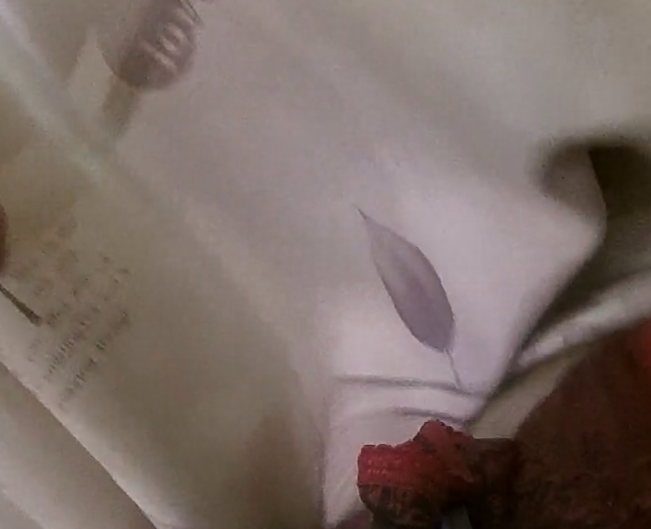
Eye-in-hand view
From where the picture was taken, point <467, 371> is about 13.1 in away.
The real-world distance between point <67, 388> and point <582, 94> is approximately 12.0 in.
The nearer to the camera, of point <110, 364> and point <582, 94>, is point <582, 94>.
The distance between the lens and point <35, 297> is 13.0 in.
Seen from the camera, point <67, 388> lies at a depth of 13.2 in.
